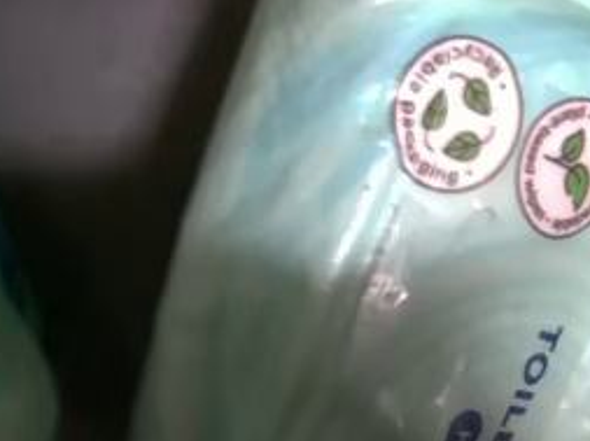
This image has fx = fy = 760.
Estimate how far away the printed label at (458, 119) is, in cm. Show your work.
Physical size: about 1.5 cm
Endpoints: (458, 38), (458, 190)
Apparent size = 190 - 38 = 152 px
Distance from the camera = focal length * physical size / apparent size = 760 * 1.5 / 152 = 7.5 cm
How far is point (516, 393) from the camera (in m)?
0.08
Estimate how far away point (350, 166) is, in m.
0.07
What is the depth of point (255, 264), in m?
0.07
